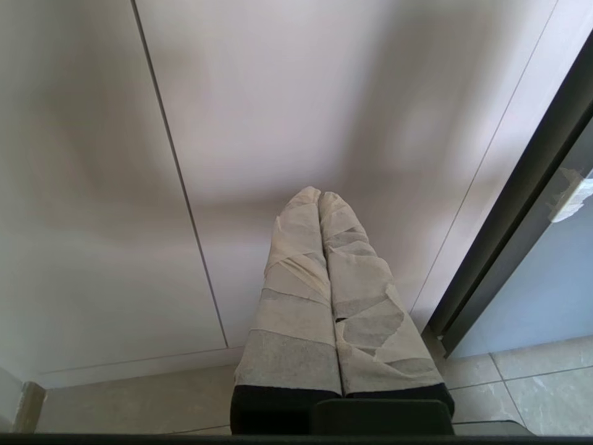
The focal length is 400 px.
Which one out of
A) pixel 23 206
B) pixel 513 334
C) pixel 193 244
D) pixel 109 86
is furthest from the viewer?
pixel 513 334

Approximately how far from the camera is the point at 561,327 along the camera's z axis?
1057 mm

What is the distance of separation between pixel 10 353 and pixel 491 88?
38.81 inches

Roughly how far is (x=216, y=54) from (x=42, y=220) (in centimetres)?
34.9

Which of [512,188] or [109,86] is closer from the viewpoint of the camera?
[109,86]

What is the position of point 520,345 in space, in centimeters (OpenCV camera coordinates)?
(61.7, 33.9, 112.0)

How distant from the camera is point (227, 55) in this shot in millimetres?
430

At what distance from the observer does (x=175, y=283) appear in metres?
0.73

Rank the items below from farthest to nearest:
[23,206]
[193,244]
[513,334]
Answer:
[513,334] > [193,244] > [23,206]

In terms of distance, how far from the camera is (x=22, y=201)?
0.52 m

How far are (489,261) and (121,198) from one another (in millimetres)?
701

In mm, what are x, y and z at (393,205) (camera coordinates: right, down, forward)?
(163, -30, 678)

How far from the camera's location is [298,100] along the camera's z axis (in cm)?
49.1

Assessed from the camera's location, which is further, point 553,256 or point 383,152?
point 553,256

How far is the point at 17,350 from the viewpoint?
0.80 metres

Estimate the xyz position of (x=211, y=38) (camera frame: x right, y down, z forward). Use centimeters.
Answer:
(-8.7, -19.1, 41.3)

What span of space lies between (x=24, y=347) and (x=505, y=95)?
96.7cm

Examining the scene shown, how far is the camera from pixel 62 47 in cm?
39.1

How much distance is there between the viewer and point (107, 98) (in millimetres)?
440

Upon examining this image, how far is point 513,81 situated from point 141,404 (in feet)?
3.44

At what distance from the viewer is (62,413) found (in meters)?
0.98

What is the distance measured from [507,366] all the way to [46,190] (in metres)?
1.18

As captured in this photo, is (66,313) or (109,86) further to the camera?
(66,313)
